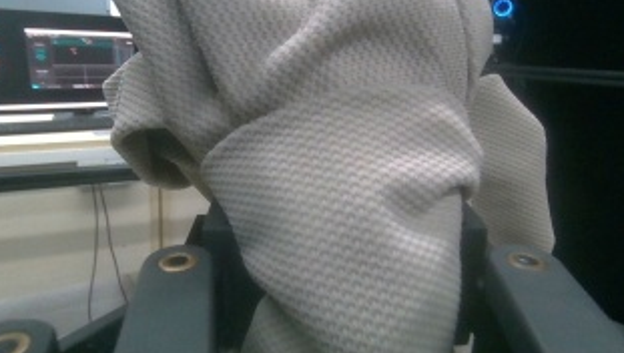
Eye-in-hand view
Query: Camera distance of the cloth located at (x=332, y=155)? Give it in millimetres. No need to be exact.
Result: Roughly 70 mm.
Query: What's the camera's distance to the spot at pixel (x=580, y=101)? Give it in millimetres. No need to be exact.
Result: Roughly 1253 mm.
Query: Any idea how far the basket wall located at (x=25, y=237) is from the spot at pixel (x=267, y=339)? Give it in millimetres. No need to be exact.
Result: Basket wall not found.
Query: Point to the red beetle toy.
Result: No red beetle toy in this image.
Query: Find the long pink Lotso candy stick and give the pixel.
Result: Not in this picture.
